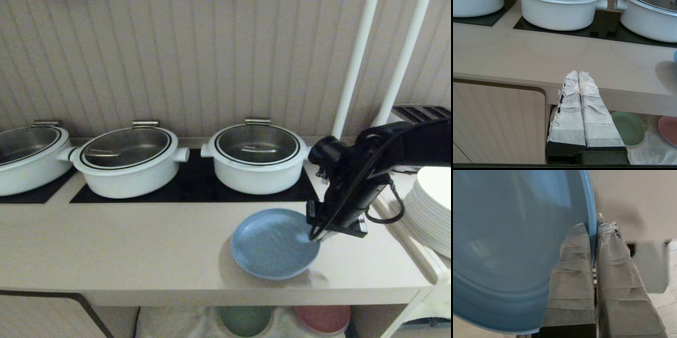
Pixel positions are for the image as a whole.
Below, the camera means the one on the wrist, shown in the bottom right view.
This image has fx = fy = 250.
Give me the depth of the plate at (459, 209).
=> It's 21.4 cm away.
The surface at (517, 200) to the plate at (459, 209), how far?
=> The distance is about 6.1 cm.
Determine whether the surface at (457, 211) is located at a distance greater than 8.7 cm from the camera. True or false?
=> True
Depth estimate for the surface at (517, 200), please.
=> Roughly 18.7 cm.
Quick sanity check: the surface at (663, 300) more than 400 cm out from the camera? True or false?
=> False
